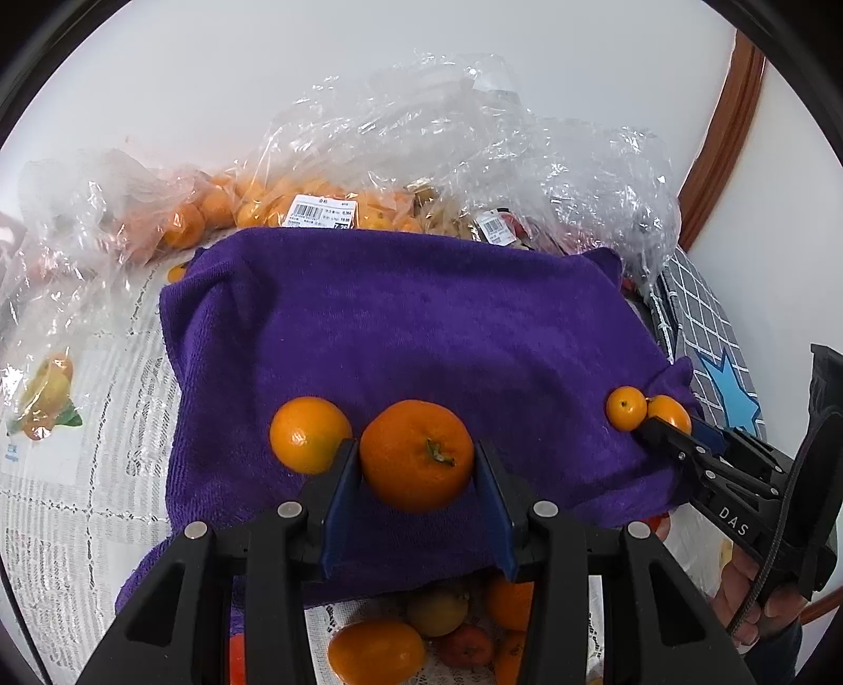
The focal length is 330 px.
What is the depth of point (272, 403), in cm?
15.2
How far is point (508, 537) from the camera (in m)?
0.067
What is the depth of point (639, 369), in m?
0.226
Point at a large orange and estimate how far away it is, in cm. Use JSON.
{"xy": [417, 450], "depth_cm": 10.0}
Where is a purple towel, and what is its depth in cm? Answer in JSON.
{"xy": [522, 343], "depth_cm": 22.6}
